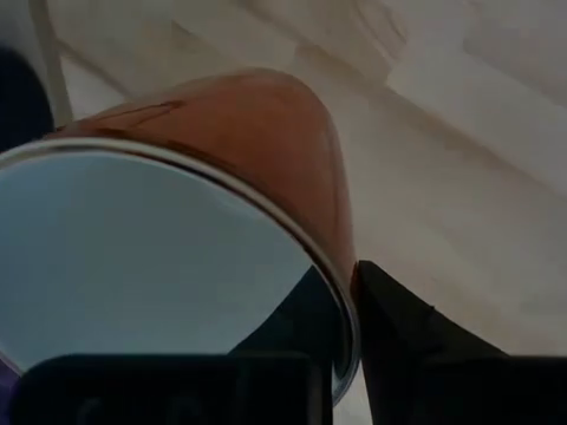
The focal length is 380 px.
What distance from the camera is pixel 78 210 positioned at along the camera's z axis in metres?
0.103

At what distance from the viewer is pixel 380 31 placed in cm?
27.7

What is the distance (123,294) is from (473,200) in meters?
0.244

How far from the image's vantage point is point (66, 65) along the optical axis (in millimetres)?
454

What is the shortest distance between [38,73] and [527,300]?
365 millimetres

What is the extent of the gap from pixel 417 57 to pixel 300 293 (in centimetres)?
24.5

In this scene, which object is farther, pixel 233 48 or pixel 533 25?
pixel 233 48

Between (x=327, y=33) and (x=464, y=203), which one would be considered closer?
(x=464, y=203)

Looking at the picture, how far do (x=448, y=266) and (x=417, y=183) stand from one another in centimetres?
7.0

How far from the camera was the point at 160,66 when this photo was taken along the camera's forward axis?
0.388m

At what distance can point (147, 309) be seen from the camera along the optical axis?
0.389 feet

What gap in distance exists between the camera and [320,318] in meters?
0.073

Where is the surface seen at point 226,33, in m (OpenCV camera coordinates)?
(-0.050, -0.158, 0.342)

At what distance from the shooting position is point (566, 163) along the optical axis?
236 mm

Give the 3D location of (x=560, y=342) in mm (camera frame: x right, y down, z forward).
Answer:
(203, 96, 262)

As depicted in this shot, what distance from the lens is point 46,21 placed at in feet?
0.800

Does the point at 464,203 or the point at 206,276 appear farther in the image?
the point at 464,203

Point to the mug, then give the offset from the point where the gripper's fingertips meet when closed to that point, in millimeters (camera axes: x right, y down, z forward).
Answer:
[287, 325], offset (-18, 0, -40)
